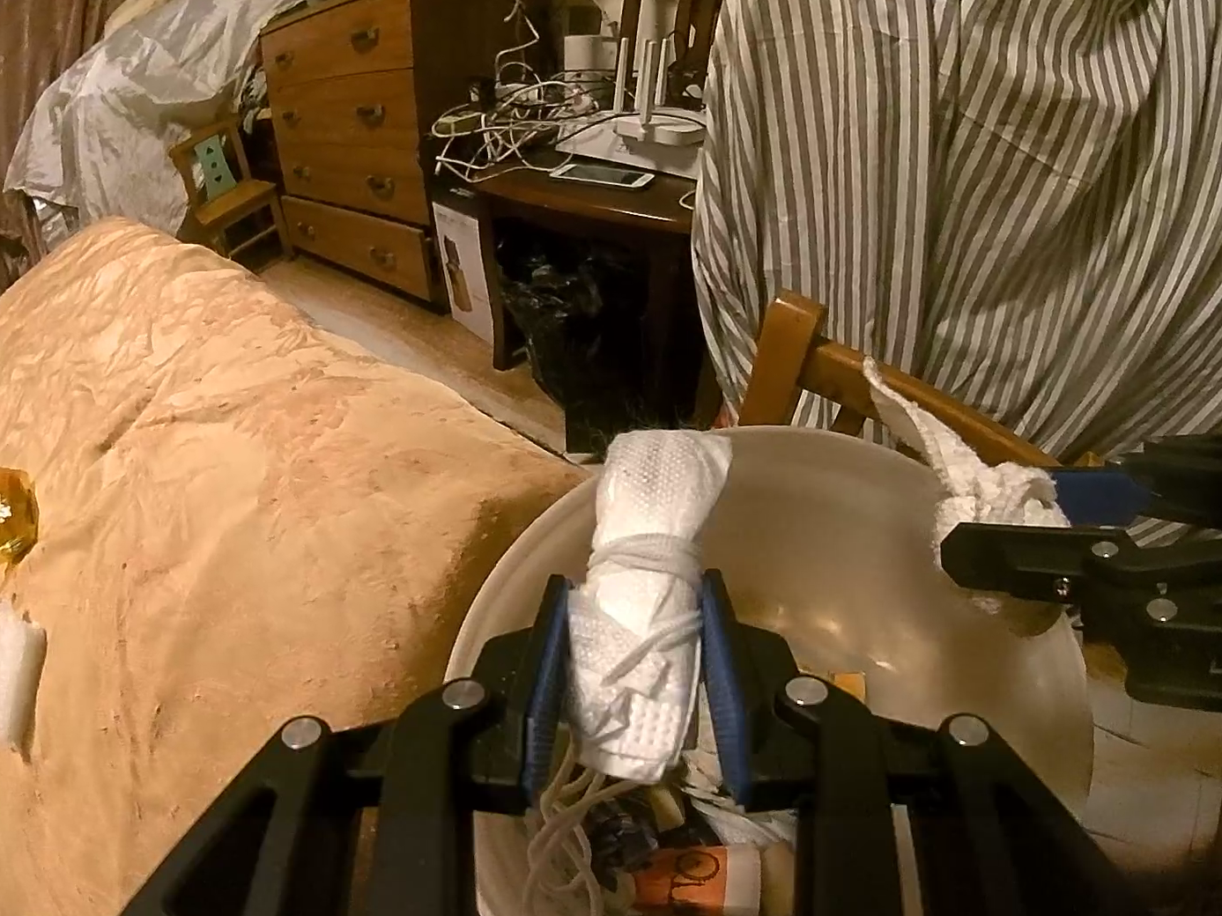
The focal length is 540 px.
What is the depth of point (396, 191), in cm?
103.4
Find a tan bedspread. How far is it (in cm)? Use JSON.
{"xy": [277, 518], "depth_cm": 22.2}
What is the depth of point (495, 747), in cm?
7.0
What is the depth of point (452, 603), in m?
0.218
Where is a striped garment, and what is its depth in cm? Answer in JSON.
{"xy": [991, 108], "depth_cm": 39.4}
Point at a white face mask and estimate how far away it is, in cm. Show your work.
Location: (633, 621)
Edges: (573, 592), (698, 611)
Size in the image = √((698 - 573)² + (611 - 592)²) = 126 px
Physical size ≈ 2.6 cm
Depth = focal length × physical size / size in the image = 540 × 2.6 / 126 = 11.1 cm
